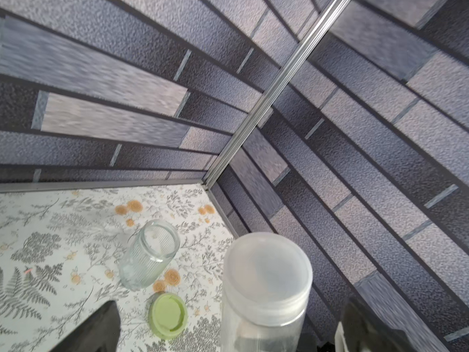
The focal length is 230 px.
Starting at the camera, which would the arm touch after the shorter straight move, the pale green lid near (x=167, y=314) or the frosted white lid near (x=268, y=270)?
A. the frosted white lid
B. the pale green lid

A

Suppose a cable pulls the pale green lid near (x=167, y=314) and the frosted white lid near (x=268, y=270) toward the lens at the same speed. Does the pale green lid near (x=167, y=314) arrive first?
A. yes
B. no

B

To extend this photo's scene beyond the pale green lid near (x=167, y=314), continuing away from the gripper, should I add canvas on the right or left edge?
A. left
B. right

A

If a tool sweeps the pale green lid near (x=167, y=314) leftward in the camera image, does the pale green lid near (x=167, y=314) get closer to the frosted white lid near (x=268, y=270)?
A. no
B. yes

A

